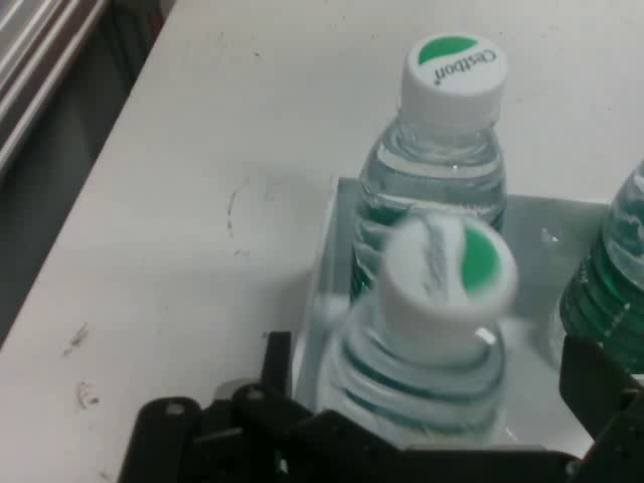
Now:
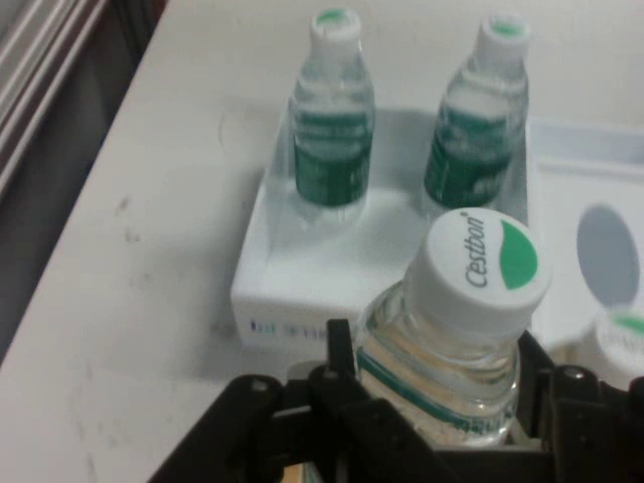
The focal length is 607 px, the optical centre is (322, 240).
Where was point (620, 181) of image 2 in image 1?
out of view
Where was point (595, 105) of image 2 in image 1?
out of view
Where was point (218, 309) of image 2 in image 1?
out of view
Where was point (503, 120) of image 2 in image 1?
out of view
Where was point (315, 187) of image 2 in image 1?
hidden
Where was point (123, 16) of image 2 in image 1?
[116, 49]
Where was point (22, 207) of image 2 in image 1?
out of view
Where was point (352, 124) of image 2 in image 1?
hidden
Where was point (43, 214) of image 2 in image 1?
[4, 298]
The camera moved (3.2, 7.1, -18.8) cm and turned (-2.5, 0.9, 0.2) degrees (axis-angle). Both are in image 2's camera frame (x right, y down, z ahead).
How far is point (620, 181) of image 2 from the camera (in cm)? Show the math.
In image 1: out of view, so can't triangulate
Depth ~ 44.3 cm
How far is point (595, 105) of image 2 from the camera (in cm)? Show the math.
In image 1: out of view, so can't triangulate
Depth ~ 60.5 cm
